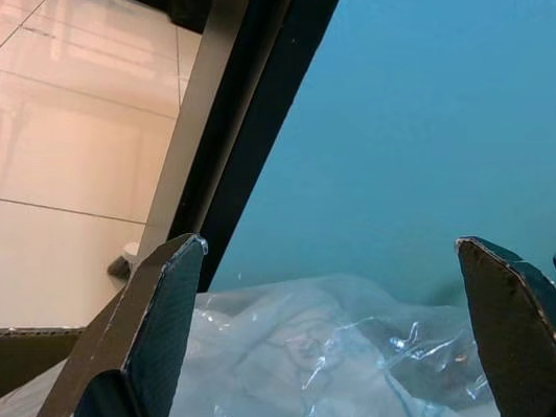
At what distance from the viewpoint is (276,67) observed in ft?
0.83

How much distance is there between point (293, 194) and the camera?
30.4 cm

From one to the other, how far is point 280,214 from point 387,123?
0.322ft

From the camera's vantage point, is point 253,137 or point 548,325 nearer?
point 548,325

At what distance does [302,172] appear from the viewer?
0.973ft

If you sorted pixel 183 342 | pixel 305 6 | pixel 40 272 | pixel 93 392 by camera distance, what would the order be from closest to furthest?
pixel 93 392 → pixel 183 342 → pixel 305 6 → pixel 40 272

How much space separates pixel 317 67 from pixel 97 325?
216mm

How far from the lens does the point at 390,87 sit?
27.3cm

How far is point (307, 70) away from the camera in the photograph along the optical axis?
25.7 centimetres

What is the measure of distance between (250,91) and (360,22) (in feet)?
0.25

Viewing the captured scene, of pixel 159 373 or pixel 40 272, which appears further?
pixel 40 272

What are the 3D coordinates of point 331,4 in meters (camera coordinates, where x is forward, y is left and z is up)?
(0.237, -0.030, 0.115)

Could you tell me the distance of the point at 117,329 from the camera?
7.4 centimetres

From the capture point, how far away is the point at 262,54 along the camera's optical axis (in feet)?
0.84

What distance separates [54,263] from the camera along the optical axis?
3.053 feet

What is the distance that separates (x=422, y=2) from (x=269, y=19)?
3.60 inches

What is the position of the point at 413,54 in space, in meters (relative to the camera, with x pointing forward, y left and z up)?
(0.262, -0.085, 0.097)

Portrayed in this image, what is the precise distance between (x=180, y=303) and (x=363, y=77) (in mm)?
215

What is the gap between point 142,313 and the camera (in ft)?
0.25

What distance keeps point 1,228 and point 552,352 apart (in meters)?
1.10

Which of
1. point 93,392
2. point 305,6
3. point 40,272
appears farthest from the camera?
point 40,272

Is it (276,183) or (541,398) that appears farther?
(276,183)

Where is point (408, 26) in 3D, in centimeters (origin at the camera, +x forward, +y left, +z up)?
(25.0, -7.8, 10.9)
